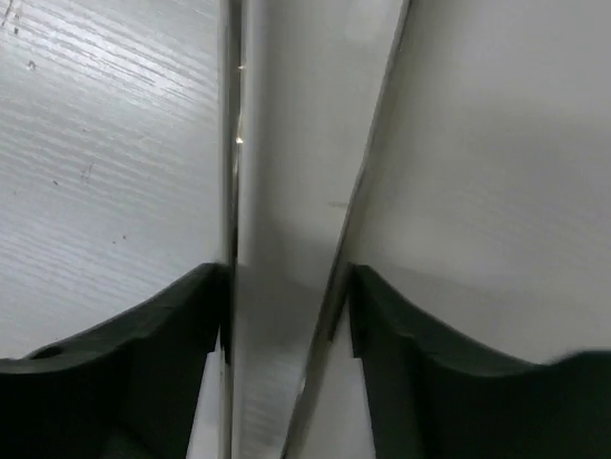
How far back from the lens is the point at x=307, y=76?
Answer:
136mm
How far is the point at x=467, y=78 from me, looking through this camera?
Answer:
136mm
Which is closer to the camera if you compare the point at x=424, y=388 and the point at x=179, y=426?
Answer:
the point at x=424, y=388
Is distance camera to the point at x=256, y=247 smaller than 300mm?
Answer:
yes
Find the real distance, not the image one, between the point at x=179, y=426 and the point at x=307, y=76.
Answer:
106mm
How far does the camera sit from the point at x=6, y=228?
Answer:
148mm
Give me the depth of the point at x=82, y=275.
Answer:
151mm
